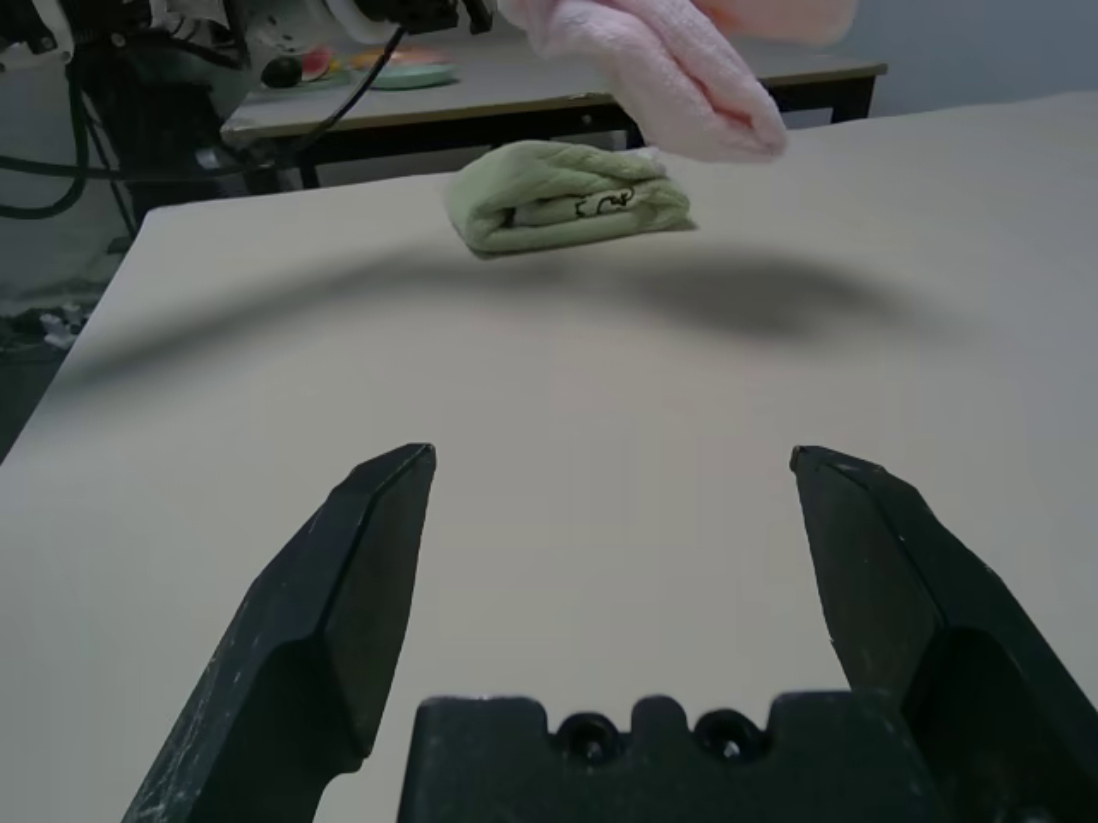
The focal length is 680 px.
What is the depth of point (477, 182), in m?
0.520
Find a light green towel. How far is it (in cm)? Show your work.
Location: (532, 196)
Edge pixels: (446, 206), (668, 178)
Span in the image = sqrt((668 - 446)^2 + (206 - 178)^2) = 224 px
Real span: about 17.2 cm
Depth = focal length * real span / span in the image = 680 * 17.2 / 224 = 52.2 cm
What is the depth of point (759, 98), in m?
0.306
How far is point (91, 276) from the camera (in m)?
1.932
